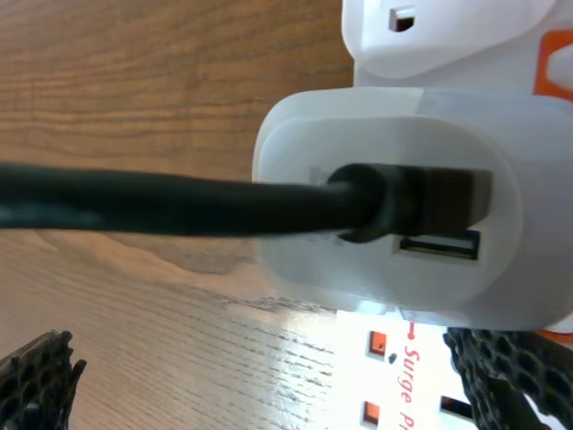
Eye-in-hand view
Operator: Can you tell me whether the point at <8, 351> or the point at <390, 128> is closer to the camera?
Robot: the point at <390, 128>
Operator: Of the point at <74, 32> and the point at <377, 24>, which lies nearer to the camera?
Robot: the point at <377, 24>
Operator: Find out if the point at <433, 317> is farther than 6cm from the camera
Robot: yes
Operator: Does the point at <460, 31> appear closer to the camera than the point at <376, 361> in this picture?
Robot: yes
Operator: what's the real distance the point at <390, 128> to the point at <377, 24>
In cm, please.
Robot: 4.3cm
